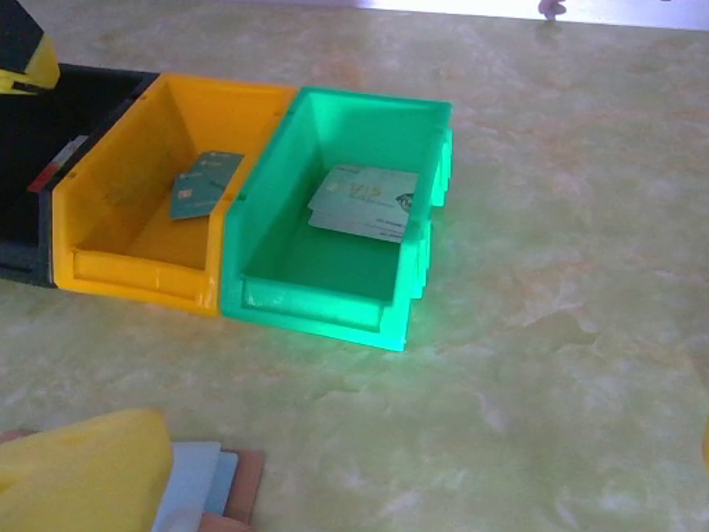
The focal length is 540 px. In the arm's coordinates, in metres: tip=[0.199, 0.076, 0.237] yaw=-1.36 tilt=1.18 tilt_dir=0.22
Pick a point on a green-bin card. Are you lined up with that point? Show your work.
Green-bin card: pixel (364, 201)
Where the gripper would land if lowered straight down: below the picture
Offset right in the picture ≈ -0.058 m
Offset up in the picture ≈ 0.266 m
Picture right, in the arm's axes = (cos(yaw), sin(yaw)) = (cos(-1.36), sin(-1.36)) = (0.209, -0.978)
Picture up, in the arm's axes = (-sin(yaw), cos(yaw)) = (0.978, 0.209)
Move = offset right · picture right + offset up · picture up = -0.058 · (0.209, -0.978) + 0.266 · (0.978, 0.209) = (0.248, 0.112) m
New position = tip + move = (0.199, 0.076) + (0.248, 0.112) = (0.447, 0.188) m
Length of the move = √(0.248² + 0.112²) = 0.272 m
Lined up (within 0.02 m)? 0.272 ≥ 0.02, so no
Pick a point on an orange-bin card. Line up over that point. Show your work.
Orange-bin card: pixel (203, 184)
Where the gripper would land if lowered straight down: below the picture
Offset right in the picture ≈ -0.194 m
Offset up in the picture ≈ 0.292 m
Picture right, in the arm's axes = (cos(yaw), sin(yaw)) = (cos(-1.36), sin(-1.36)) = (0.209, -0.978)
Picture up, in the arm's axes = (-sin(yaw), cos(yaw)) = (0.978, 0.209)
Move = offset right · picture right + offset up · picture up = -0.194 · (0.209, -0.978) + 0.292 · (0.978, 0.209) = (0.245, 0.251) m
New position = tip + move = (0.199, 0.076) + (0.245, 0.251) = (0.444, 0.327) m
Length of the move = √(0.245² + 0.251²) = 0.351 m
Lined up before moving (within 0.02 m)? 0.351 ≥ 0.02, so no
